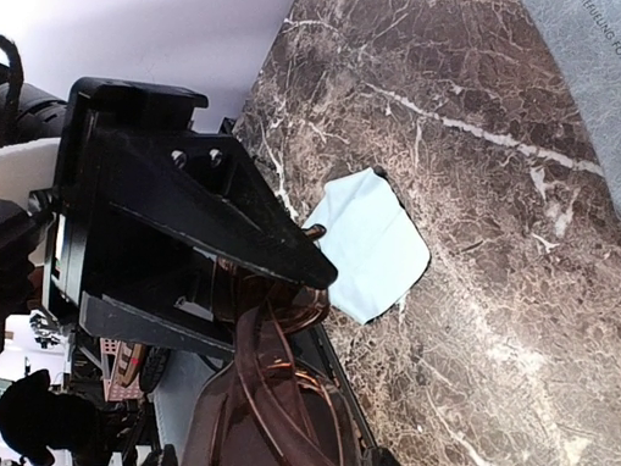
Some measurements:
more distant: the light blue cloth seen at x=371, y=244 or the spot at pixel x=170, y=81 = spot at pixel x=170, y=81
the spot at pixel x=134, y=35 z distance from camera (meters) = 0.525
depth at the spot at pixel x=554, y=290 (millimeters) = 195
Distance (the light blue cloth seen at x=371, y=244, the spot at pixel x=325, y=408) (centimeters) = 23.5
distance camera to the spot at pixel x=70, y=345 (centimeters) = 307.4
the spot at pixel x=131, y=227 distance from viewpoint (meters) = 0.144
